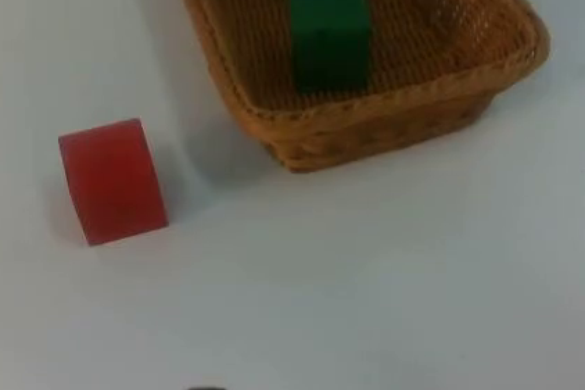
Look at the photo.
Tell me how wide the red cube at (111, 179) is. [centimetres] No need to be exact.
Just about 5 cm.
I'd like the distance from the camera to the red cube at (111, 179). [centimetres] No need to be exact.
Roughly 47 cm from the viewpoint.
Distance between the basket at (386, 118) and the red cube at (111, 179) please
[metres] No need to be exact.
Around 0.16 m.
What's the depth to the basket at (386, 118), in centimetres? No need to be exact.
That's 48 cm.
